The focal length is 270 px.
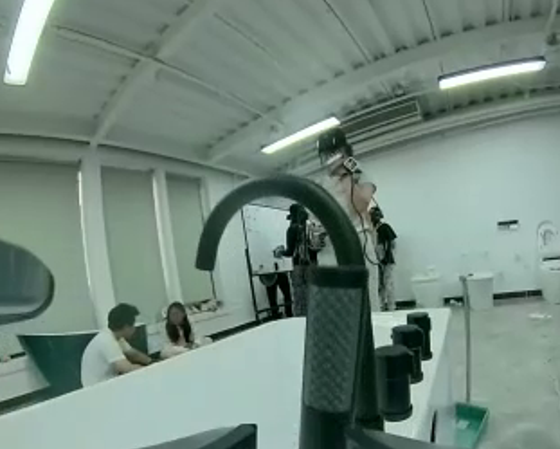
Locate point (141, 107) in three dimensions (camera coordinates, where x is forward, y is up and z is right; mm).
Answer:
(2851, 1311, -1480)

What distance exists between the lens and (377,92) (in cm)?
323.8

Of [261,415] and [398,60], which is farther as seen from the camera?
[398,60]

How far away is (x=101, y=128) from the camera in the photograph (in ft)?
8.983

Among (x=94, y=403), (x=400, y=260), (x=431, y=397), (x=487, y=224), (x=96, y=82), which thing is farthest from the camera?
(x=400, y=260)

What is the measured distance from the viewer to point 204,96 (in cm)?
295.6

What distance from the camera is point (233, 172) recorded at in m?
4.543

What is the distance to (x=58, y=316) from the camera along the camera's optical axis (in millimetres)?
2416

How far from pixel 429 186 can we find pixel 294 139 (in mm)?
1951

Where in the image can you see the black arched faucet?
(332,368)

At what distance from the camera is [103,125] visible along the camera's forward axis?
106.47 inches

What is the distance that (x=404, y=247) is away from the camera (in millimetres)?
3717

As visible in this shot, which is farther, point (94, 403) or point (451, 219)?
point (451, 219)

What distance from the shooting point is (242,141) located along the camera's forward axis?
145.63 inches

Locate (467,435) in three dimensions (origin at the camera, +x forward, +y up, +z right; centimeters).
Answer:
(74.9, -83.4, 78.6)

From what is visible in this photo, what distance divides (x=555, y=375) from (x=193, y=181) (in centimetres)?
454.9

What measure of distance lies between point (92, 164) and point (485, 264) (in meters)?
5.088

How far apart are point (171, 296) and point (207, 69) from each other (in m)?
2.625
